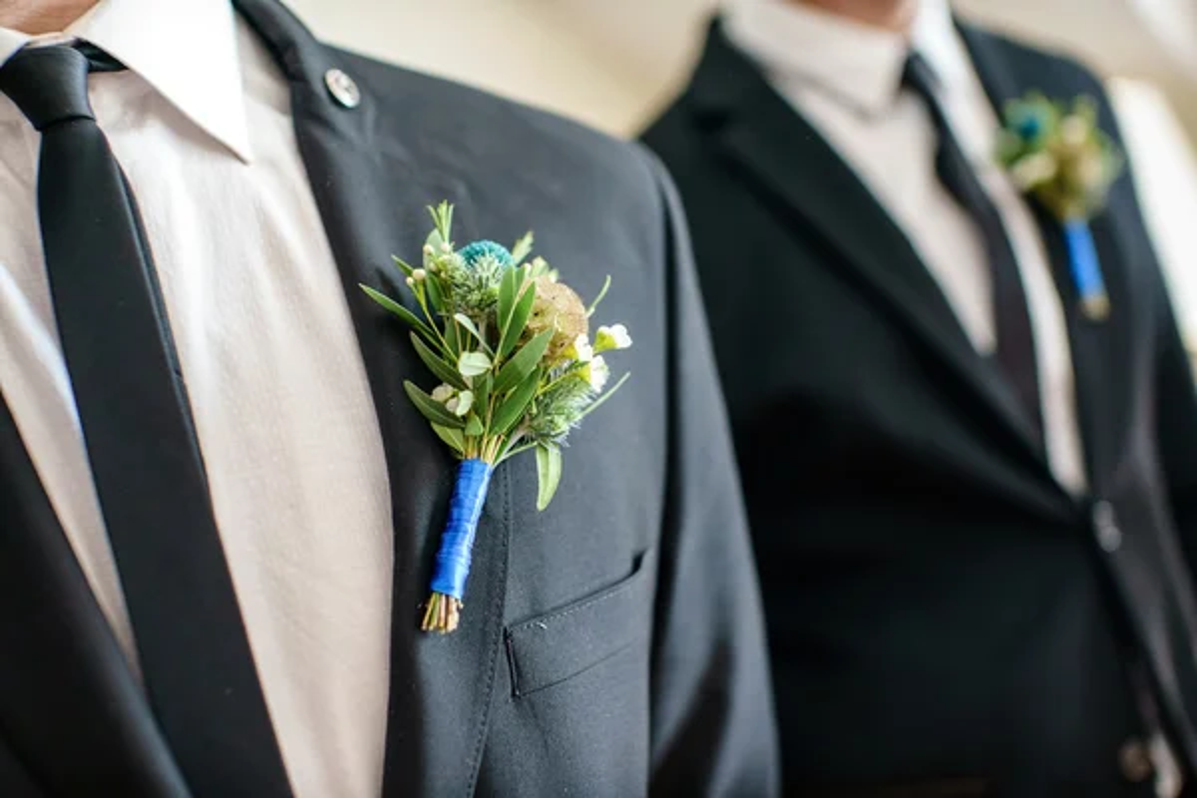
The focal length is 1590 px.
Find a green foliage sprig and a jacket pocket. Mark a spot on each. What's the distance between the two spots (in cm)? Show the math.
Green foliage sprig: at (501, 350), depth ≈ 66.5 cm
Jacket pocket: at (581, 631), depth ≈ 70.5 cm
Offset in the image plane ≈ 12.8 cm
Depth offset = 70.5 − 66.5 = 4.0 cm
Distance = √(offset in the image plane² + depth offset²) = √(12.8² + 4.0²) = 13.4 cm
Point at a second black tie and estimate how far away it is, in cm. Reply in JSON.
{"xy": [994, 250], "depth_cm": 106.3}
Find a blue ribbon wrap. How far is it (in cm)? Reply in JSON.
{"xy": [461, 527], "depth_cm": 65.6}
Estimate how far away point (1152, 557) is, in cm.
104.9
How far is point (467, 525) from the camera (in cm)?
65.7
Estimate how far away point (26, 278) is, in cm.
64.8
